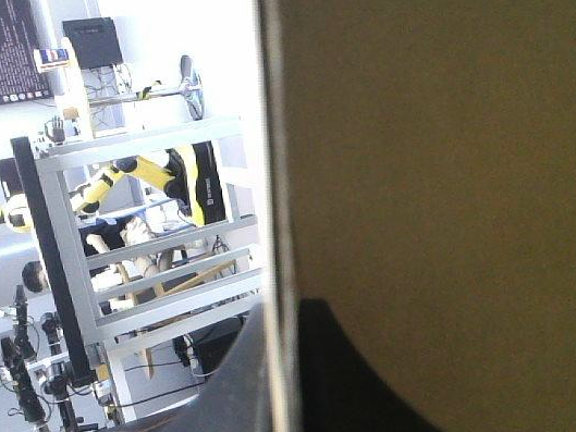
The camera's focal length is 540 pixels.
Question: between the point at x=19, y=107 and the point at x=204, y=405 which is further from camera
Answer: the point at x=19, y=107

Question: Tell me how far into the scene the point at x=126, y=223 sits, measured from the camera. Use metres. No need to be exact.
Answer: approx. 3.7 meters

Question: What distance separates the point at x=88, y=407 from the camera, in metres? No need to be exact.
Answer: approx. 2.3 meters

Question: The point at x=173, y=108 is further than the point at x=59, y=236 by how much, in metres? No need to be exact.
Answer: approx. 2.3 meters

